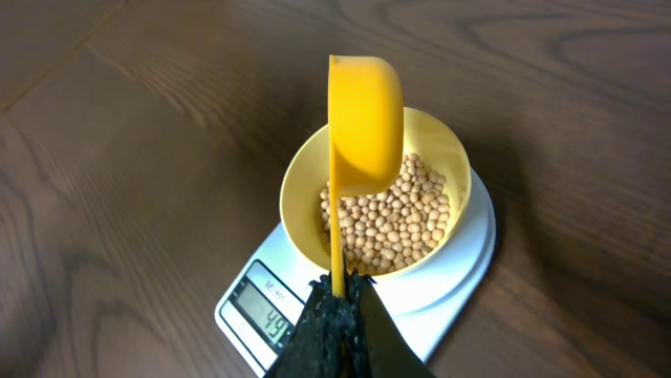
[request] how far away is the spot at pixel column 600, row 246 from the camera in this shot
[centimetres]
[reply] 22.4 centimetres
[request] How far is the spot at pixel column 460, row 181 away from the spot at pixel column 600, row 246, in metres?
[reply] 0.112 metres
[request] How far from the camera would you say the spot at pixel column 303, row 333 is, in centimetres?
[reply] 6.7 centimetres
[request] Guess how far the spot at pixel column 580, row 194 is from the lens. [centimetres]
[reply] 24.3 centimetres
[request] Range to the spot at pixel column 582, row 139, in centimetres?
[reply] 26.2 centimetres
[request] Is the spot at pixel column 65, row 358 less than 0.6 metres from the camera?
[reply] yes
